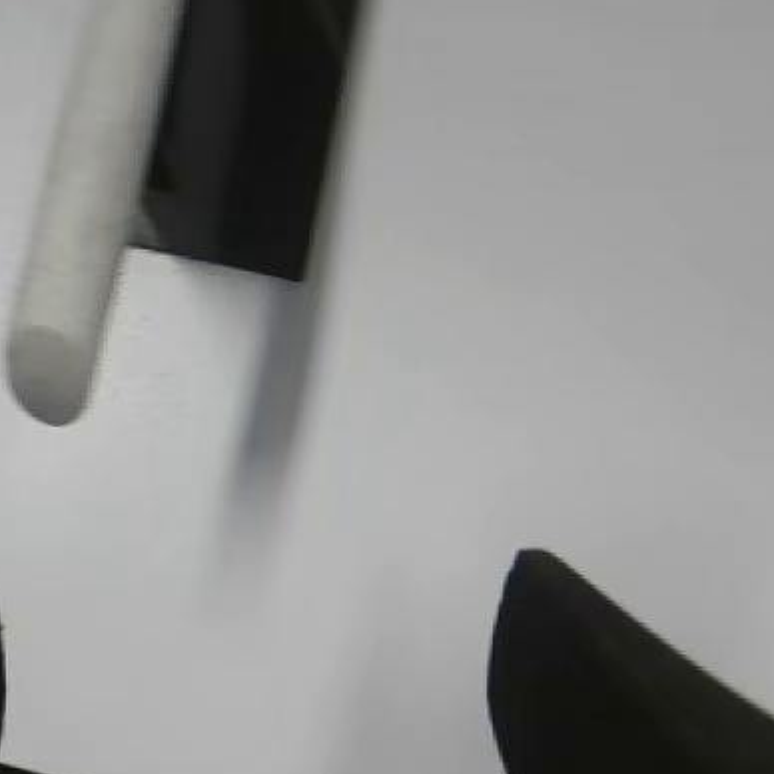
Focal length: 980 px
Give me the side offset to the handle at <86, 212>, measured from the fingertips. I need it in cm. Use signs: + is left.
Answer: 2.0
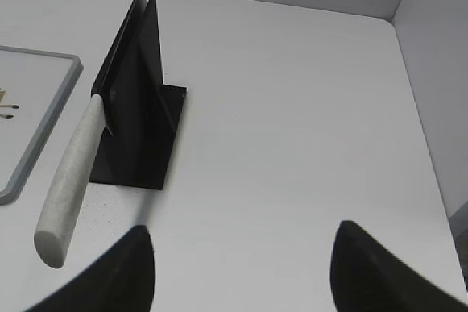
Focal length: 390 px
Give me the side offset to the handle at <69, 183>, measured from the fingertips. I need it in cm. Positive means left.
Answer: 11.5
